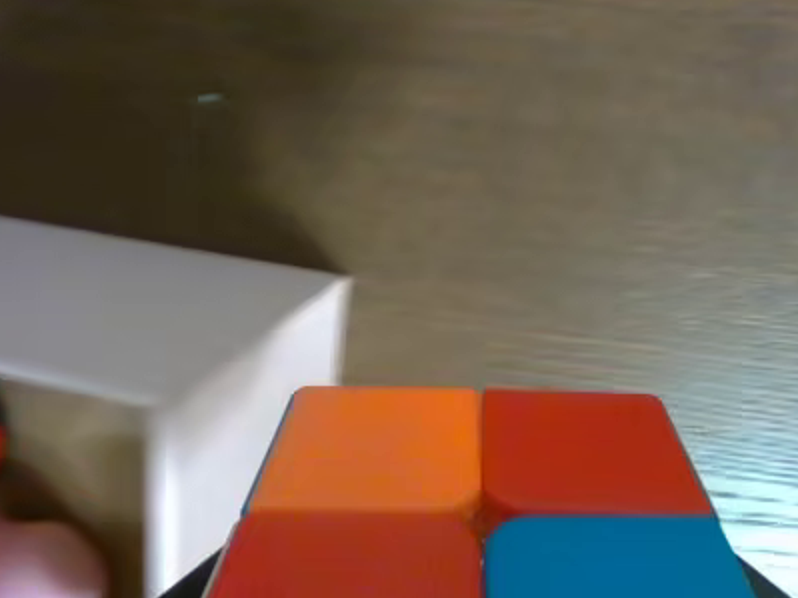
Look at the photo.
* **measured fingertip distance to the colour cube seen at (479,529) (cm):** 3
